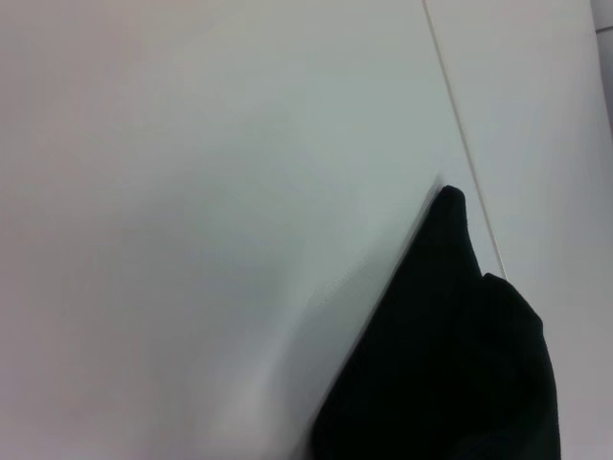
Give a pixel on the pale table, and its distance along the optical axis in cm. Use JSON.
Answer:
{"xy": [192, 241], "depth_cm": 15.5}

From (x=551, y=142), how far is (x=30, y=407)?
486mm

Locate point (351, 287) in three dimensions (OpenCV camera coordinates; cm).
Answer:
(2.0, 2.0, 22.0)

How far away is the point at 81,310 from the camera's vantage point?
0.415 feet

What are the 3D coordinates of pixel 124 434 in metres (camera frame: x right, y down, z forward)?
(-0.039, 0.045, 0.133)

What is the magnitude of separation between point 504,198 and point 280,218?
9.49 inches

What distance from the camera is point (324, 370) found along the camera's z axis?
200 millimetres

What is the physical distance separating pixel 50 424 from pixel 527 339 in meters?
0.20

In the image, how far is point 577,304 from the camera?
1.751 ft

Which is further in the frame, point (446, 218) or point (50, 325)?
point (446, 218)

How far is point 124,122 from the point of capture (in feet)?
0.46

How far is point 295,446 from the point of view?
7.22 inches

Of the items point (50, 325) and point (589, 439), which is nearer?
point (50, 325)

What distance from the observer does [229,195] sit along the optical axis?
168mm

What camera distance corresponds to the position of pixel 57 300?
12.2 cm

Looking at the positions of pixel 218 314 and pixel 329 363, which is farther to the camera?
pixel 329 363

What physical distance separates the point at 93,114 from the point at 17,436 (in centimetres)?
6.9

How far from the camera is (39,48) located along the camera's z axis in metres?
0.12
